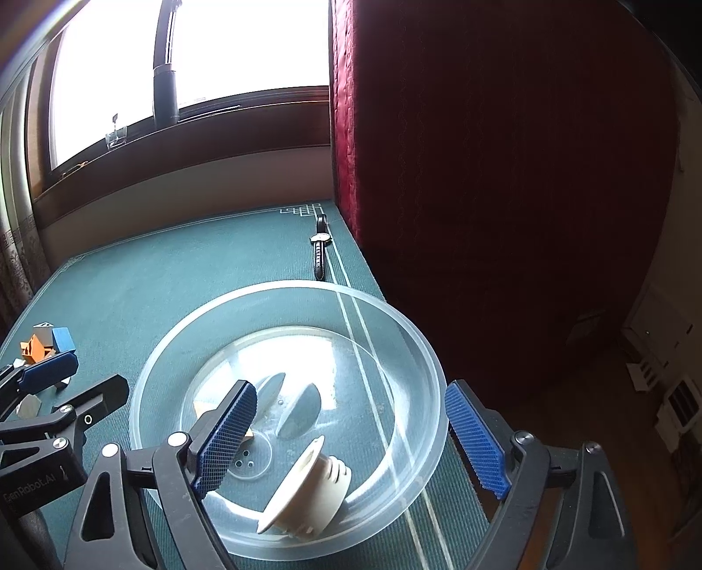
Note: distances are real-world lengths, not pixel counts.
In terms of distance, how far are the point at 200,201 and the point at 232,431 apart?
613 millimetres

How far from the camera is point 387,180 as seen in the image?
0.353 metres

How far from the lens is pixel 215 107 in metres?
0.467

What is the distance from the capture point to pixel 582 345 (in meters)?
0.776

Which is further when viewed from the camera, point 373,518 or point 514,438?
point 373,518

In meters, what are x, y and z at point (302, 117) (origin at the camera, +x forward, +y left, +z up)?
(0.476, 0.111, 0.416)

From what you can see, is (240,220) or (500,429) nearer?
(500,429)

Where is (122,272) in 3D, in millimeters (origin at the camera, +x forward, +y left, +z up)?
(345, 407, 63)

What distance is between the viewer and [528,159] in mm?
348

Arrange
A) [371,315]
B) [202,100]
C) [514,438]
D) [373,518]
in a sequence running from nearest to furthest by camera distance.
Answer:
1. [514,438]
2. [373,518]
3. [371,315]
4. [202,100]

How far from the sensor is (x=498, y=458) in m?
0.063

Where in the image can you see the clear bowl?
(407, 333)

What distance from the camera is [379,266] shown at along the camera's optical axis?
426 mm

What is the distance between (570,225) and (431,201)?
15.28 inches

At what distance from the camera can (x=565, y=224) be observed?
445 millimetres

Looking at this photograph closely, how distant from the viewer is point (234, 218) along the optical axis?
0.496m

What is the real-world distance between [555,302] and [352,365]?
65.7 cm

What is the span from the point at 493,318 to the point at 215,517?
0.603 metres
